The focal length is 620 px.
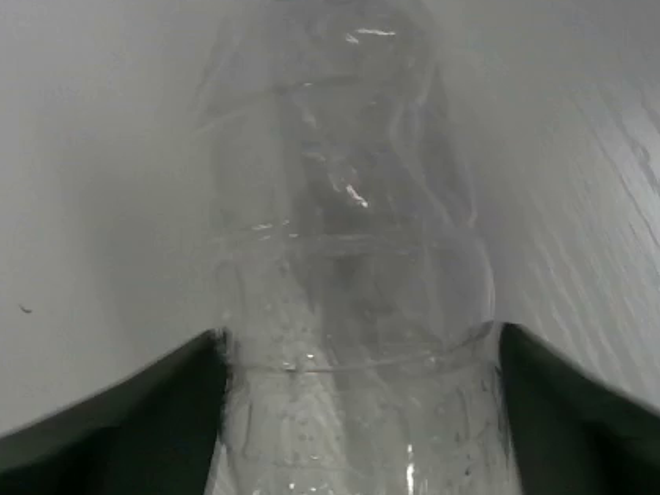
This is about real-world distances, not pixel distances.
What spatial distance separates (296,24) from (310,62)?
0.038ft

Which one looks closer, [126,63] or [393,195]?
[393,195]

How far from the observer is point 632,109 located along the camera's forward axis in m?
0.15

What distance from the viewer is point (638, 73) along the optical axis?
14.9 cm

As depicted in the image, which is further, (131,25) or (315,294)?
(131,25)

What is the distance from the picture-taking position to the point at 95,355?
204mm

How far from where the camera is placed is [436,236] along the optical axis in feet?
0.50

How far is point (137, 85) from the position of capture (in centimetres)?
18.6

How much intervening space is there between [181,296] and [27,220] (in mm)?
56

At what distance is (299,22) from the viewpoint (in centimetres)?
15.7

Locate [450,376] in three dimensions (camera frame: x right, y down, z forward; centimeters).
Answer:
(3.0, 3.3, 15.5)

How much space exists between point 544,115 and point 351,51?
0.169 feet

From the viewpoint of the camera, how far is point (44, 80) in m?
0.19

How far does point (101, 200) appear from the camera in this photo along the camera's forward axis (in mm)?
195

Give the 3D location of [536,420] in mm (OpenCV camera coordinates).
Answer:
(36, 30, 104)
